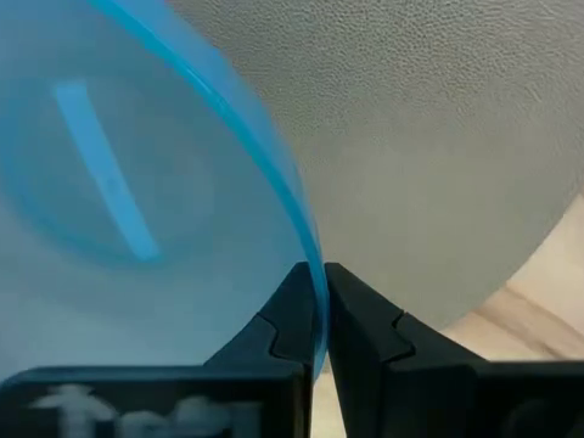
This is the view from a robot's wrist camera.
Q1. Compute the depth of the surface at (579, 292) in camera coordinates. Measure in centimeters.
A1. The depth is 20.3 cm.

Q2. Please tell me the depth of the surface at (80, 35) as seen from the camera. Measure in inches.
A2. That's 4.7 in.

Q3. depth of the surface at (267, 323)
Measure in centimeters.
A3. The surface at (267, 323) sits about 7.1 cm away.

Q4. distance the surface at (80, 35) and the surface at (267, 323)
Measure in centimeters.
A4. 10.7 cm

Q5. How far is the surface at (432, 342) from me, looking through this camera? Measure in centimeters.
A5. It's 6.4 cm away.

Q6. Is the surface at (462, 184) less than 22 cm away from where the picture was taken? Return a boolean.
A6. true

